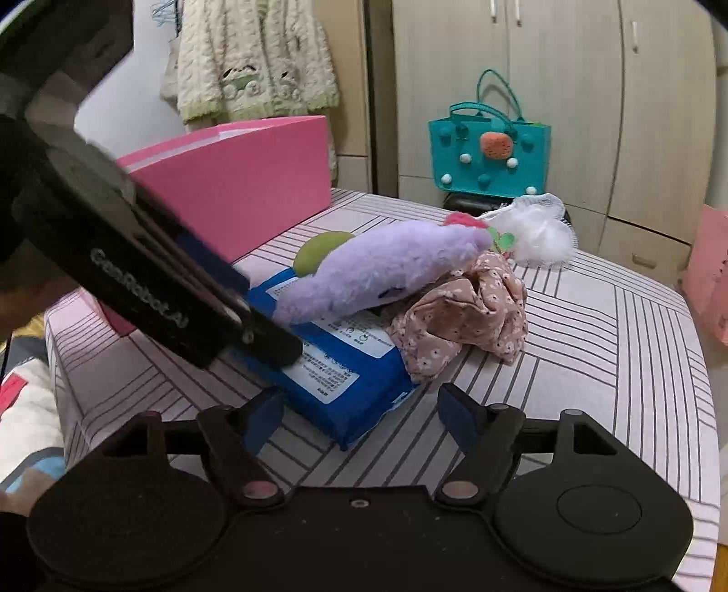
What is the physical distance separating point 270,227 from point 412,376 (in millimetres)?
225

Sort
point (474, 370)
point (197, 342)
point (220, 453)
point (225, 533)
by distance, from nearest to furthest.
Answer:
point (225, 533) → point (220, 453) → point (197, 342) → point (474, 370)

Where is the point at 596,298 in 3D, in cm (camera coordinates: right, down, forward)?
(19.5, -1.5, 22.8)

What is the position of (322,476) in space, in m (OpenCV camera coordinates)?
(-0.015, 0.068, 0.132)

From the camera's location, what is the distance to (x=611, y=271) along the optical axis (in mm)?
262

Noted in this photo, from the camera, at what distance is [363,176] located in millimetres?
1254

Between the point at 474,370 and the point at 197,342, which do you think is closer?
the point at 197,342

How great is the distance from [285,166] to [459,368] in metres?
0.249

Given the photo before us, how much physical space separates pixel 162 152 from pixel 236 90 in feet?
2.104

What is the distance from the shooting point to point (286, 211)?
32.8 centimetres

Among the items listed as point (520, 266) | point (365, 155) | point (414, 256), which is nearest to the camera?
point (414, 256)

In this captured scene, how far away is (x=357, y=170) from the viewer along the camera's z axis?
1.253 m

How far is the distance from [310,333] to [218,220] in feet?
0.496

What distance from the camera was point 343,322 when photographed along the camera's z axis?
18.2cm

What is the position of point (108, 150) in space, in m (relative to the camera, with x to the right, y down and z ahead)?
(-1.057, -0.699, 1.010)

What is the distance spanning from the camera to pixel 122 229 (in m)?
0.069

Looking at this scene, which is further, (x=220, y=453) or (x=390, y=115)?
(x=390, y=115)

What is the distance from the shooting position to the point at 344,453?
14.1 centimetres

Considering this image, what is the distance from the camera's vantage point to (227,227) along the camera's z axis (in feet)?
0.882

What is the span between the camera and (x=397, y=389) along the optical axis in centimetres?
15.6

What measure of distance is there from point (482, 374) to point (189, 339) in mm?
147

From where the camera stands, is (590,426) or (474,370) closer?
(590,426)

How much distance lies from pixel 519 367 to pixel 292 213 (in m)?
0.264
